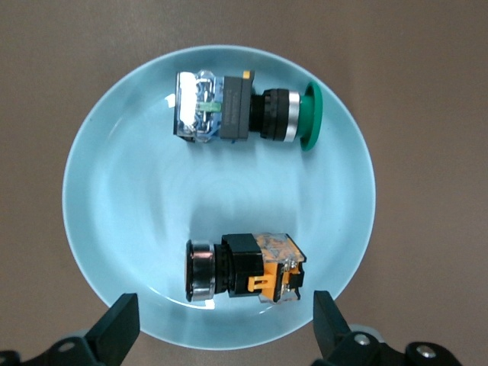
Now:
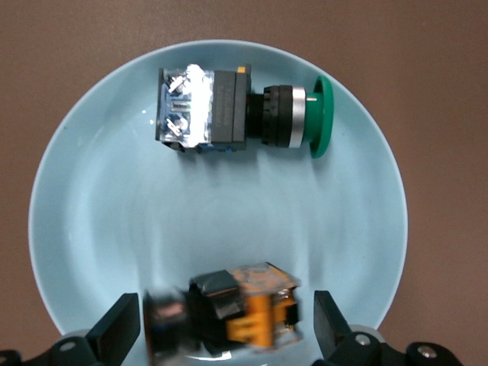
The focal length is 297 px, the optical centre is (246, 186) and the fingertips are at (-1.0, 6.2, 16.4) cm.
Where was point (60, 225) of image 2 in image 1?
[87, 201]
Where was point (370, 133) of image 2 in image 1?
[351, 131]
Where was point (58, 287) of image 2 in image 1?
[88, 251]
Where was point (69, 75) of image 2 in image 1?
[87, 68]
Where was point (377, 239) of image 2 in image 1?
[351, 216]
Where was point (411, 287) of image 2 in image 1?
[372, 252]
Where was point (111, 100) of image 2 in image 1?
[129, 95]
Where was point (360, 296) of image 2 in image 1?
[334, 260]
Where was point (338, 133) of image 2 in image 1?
[324, 128]
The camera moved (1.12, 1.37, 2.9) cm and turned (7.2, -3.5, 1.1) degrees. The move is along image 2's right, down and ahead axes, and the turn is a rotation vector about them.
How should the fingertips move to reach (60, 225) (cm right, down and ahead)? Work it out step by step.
Match in image 1: (87, 201)
Lens distortion: small
Without the rotation = (87, 201) rotated by (-7.2, 3.5, -1.1) degrees = (108, 241)
Parallax in x = 108 - 60 = 48 px
Pixels from centre = 108 - 246 = -138 px
Depth = (focal length * move right - pixels from centre * move ahead) / parallax = (297 * 1.12 - (-138) * 2.9) / 48 = (332.64 - (-400.2)) / 48 = 732.84 / 48 = 15.3 cm
Right of the camera = (x - centre x) * depth / focal length = (60 - 246) * 15.3 / 297 = -9.6 cm
Down from the camera = (y - centre y) * depth / focal length = (225 - 186) * 15.3 / 297 = 2.0 cm
Offset = (right, down, depth) - fingertips = (-9.6, 2.0, 15.3) - (-1.0, 6.2, 16.4) = (-8.6, -4.2, -1.1) cm
If I closed now, would that point be between the fingertips? no
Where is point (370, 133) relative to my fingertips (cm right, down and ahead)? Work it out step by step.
Match in image 1: (351, 131)
Lens distortion: small
Without the rotation = (351, 131) rotated by (-7.2, 3.5, -1.1) degrees = (369, 166)
Parallax in y = 166 - 133 = 33 px
Pixels from centre = 166 - 186 = -20 px
Depth = (focal length * move down - pixels from centre * move ahead) / parallax = (297 * 1.37 - (-20) * 2.9) / 33 = (406.89 - (-58)) / 33 = 464.89 / 33 = 14.1 cm
Right of the camera = (x - centre x) * depth / focal length = (370 - 246) * 14.1 / 297 = 5.9 cm
Down from the camera = (y - centre y) * depth / focal length = (133 - 186) * 14.1 / 297 = -2.5 cm
Offset = (right, down, depth) - fingertips = (5.9, -2.5, 14.1) - (-1.0, 6.2, 16.4) = (6.9, -8.7, -2.3) cm
If I closed now, would that point be between the fingertips? no
